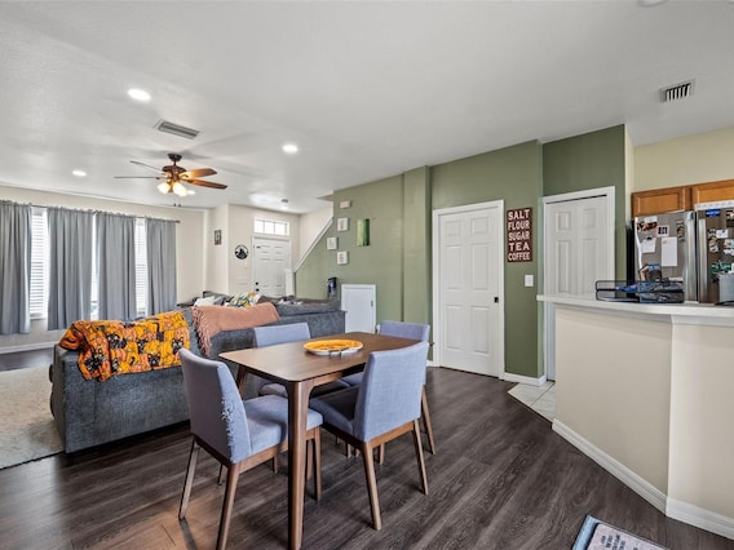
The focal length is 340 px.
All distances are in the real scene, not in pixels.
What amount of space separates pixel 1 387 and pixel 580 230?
6416mm

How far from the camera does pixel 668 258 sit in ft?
7.29

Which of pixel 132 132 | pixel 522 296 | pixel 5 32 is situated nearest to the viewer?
pixel 5 32

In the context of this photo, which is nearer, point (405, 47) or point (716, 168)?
point (405, 47)

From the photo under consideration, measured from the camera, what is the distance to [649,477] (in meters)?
1.92

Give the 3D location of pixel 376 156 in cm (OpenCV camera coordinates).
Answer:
(11, -148, 428)

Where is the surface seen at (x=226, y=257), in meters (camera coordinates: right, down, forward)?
(-2.93, -0.37, 6.96)

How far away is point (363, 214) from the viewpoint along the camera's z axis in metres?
5.55

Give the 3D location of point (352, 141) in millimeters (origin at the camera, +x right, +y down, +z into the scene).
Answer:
(-173, -1469, 3745)

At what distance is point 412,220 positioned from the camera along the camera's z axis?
4824 mm

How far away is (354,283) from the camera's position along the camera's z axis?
18.7ft

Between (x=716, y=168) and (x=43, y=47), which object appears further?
(x=716, y=168)

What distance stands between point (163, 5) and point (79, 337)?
2.10 metres

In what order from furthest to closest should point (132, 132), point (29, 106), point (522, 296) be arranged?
point (522, 296) → point (132, 132) → point (29, 106)

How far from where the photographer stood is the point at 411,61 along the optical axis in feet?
7.72

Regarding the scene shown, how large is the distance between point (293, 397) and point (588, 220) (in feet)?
12.0

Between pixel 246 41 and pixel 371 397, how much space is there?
2.23 metres

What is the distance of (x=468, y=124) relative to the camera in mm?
3397

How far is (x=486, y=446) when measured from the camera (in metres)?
2.47

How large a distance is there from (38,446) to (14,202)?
16.0 feet

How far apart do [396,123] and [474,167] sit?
1448 mm

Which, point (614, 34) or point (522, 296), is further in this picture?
point (522, 296)

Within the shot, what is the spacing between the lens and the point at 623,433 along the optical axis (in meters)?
2.10
